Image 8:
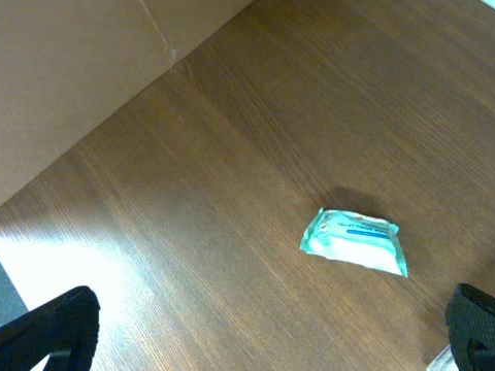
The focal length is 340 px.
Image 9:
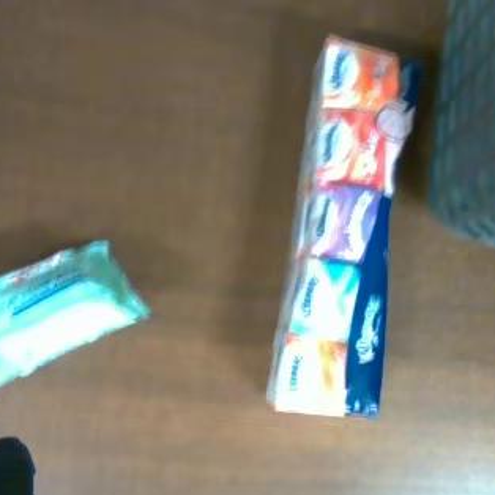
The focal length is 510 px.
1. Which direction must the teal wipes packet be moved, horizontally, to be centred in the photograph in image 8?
left
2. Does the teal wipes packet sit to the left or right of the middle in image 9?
left
